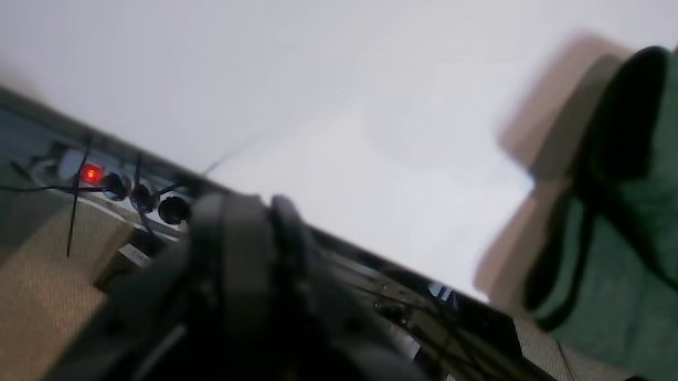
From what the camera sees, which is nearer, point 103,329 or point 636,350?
point 103,329

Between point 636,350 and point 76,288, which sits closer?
point 636,350

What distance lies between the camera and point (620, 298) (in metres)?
0.18

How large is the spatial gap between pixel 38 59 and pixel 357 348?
0.357 feet

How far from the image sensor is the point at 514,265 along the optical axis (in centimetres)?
17.7

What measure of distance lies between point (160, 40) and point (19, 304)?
2.596 ft

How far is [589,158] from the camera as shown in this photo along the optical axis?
0.17m

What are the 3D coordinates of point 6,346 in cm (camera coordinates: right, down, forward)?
(-48.3, 22.4, 79.1)

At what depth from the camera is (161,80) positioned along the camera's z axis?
0.483 ft

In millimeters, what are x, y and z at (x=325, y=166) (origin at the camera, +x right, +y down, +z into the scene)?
(-4, -6, 160)

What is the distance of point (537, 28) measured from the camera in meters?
0.17

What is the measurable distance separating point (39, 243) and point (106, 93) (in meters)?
0.75

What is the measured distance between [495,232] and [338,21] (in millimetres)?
71

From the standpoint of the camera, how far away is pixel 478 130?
170 millimetres

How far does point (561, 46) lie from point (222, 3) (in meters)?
0.09

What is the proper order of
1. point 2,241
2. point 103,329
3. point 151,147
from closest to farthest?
point 103,329
point 151,147
point 2,241

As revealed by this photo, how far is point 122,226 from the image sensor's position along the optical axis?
31.82 inches

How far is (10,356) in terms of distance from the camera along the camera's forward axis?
79.4cm

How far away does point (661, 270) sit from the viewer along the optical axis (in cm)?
17.9

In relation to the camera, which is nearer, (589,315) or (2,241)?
(589,315)

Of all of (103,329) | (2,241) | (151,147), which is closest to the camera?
(103,329)

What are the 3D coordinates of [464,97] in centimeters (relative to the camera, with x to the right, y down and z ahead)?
(3.1, -2.3, 16.8)

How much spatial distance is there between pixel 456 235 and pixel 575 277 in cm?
3.3
